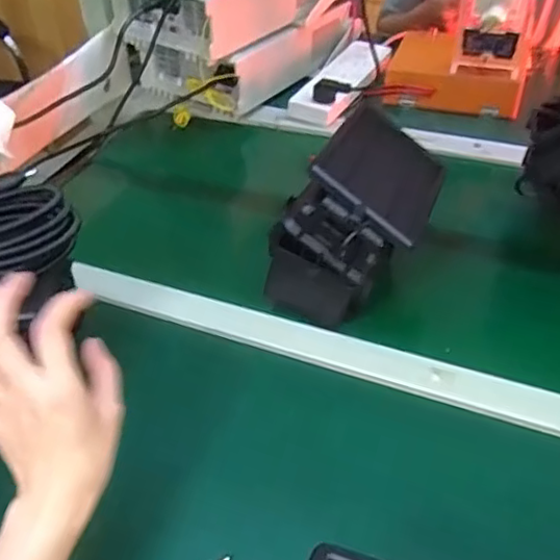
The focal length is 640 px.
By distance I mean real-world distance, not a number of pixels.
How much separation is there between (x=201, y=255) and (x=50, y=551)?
0.786 m

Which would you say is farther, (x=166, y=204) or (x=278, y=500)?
(x=166, y=204)

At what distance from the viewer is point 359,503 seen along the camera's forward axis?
21.68 inches

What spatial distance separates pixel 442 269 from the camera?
2.663ft

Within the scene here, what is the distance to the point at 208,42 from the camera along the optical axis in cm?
90.1

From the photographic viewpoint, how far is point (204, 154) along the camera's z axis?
1.068m

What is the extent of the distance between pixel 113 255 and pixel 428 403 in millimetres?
726

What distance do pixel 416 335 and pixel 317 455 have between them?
29.5 cm

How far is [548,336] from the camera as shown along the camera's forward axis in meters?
0.817

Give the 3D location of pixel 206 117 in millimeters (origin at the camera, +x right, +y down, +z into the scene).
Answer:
(-117, -258, 1013)

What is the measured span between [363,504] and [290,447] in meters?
0.077

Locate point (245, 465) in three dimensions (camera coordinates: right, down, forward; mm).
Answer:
(-31, 161, 555)

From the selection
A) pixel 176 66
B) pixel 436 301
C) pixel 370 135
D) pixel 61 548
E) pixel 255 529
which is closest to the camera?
pixel 61 548

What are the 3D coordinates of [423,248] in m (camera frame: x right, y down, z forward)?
(0.177, -0.039, 0.810)

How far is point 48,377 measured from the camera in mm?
396

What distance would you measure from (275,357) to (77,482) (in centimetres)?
22.2

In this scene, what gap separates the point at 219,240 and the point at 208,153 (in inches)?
6.22

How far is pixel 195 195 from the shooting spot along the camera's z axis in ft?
3.623

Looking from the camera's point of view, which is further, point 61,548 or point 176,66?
point 176,66

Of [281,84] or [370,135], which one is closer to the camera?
[370,135]

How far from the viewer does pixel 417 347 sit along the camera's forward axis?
80.9cm

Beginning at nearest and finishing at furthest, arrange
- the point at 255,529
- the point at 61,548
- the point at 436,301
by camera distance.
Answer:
the point at 61,548, the point at 255,529, the point at 436,301

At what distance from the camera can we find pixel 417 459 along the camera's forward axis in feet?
1.825
